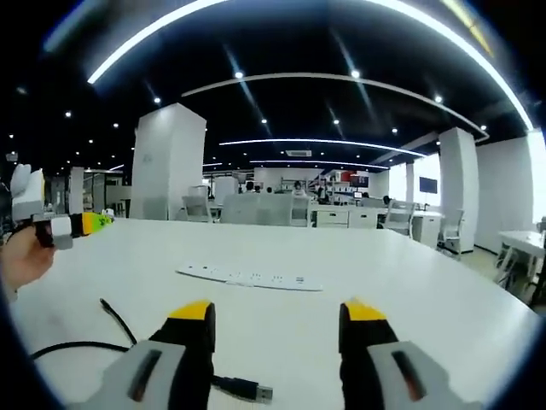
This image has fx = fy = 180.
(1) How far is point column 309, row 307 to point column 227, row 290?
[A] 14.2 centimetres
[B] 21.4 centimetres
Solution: A
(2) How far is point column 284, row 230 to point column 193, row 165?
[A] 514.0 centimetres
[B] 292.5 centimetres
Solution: B
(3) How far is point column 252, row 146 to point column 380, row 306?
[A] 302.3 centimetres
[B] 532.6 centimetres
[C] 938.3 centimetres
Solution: B
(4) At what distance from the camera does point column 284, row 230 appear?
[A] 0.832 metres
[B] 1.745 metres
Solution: A
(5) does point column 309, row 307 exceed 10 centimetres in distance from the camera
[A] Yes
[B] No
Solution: A
